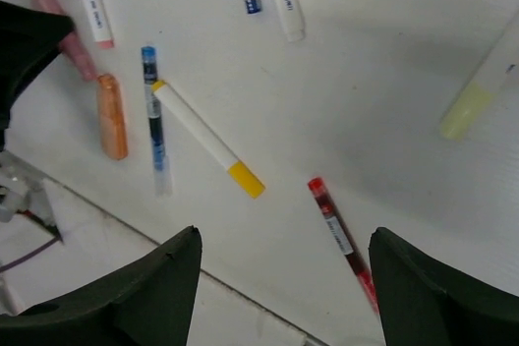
**In which horizontal direction in the image should the gripper be moved to line up with the pink-capped marker at pixel 43,1?**
left

**To end up at the pink-capped marker at pixel 43,1, should the blue pen at pixel 148,51 be nudged left or right?**
left

**Relative to the orange highlighter at pixel 109,92, is the gripper on the left side?**
no

**Considering only the image's vertical axis, to reach the orange highlighter at pixel 109,92, which way does the pink-capped marker at pixel 43,1 need to move?**
down

**Moving the gripper 80 millimetres ahead, are its fingertips left short of the blue pen at pixel 148,51?**
yes

